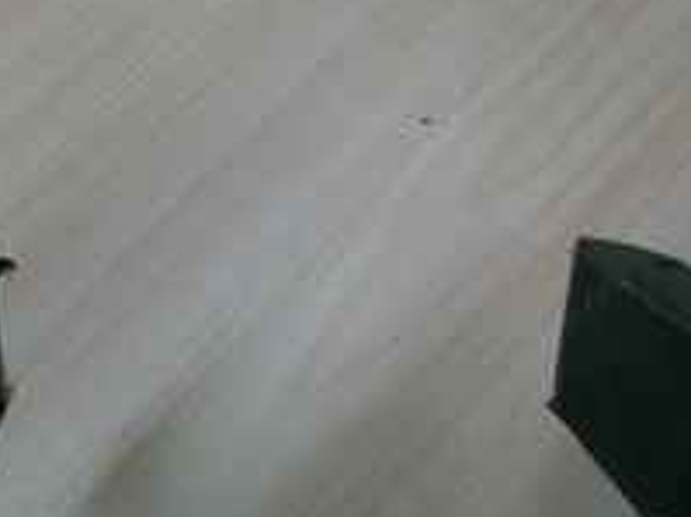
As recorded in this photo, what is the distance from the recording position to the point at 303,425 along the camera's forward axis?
130 millimetres

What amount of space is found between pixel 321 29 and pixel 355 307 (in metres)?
0.066

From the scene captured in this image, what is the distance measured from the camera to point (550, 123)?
15.7 cm

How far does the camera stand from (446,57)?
0.538 ft

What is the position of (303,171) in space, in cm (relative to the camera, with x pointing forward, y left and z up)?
(15.1, 0.9, 1.7)

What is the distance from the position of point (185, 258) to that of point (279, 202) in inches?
0.84

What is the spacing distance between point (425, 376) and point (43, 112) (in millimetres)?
96

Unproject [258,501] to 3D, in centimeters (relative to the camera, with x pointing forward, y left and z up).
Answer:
(12.4, 1.5, -4.0)

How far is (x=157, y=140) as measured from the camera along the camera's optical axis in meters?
0.153

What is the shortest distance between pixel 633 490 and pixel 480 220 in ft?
0.213

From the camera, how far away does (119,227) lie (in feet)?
0.472

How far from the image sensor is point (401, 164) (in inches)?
5.99

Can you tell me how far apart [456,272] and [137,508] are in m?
0.070

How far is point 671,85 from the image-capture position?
0.531 ft

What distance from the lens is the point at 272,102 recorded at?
0.517ft

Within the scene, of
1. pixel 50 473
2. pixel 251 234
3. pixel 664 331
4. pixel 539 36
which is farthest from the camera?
pixel 539 36

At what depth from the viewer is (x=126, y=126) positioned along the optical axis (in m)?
0.154

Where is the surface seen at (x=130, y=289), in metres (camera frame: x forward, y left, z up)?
(0.139, 0.041, -0.006)

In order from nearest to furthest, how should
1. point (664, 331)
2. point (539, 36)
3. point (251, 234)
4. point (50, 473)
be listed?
point (664, 331) < point (50, 473) < point (251, 234) < point (539, 36)

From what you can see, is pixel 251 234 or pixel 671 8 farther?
pixel 671 8

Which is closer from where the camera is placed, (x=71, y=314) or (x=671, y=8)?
(x=71, y=314)

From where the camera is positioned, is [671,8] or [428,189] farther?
[671,8]

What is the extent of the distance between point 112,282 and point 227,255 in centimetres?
2.2
